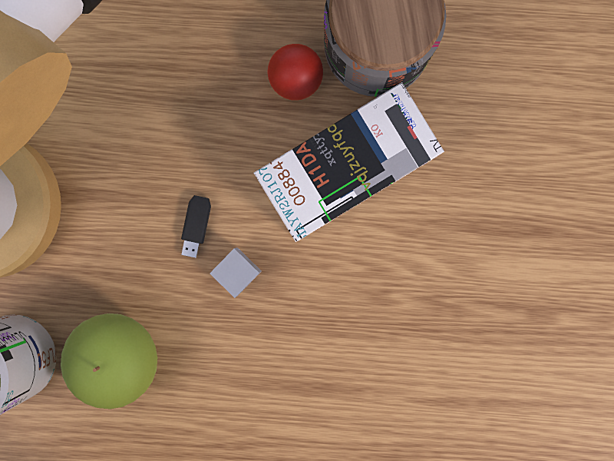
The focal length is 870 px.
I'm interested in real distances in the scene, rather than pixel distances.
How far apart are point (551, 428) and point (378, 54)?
1.075 feet

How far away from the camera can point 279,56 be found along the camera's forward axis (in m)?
0.651

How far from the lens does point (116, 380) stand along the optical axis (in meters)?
0.628

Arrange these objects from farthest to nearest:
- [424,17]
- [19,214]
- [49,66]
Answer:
[19,214]
[424,17]
[49,66]

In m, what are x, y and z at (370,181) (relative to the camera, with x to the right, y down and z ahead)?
(0.045, -0.035, 0.617)

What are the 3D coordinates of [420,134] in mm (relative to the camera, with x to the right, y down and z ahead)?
(81, -68, 616)

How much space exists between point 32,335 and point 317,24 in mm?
325

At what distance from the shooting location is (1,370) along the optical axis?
581 millimetres

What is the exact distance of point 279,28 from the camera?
0.688 metres

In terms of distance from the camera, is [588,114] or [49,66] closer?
[49,66]

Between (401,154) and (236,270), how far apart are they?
0.508 ft

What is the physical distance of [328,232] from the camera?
688 millimetres

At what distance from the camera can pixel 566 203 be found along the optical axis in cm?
68.4

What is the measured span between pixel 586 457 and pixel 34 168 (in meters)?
0.483

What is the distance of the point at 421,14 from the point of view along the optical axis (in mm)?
574

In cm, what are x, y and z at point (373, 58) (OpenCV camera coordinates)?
(4.4, -11.4, 57.5)

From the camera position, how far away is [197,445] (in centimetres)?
69.1

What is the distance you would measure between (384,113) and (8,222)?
0.954 ft

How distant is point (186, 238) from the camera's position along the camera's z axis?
68.1 cm

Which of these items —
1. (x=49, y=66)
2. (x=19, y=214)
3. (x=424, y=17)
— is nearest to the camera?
(x=49, y=66)

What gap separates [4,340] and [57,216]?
118 millimetres

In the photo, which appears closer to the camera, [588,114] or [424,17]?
[424,17]
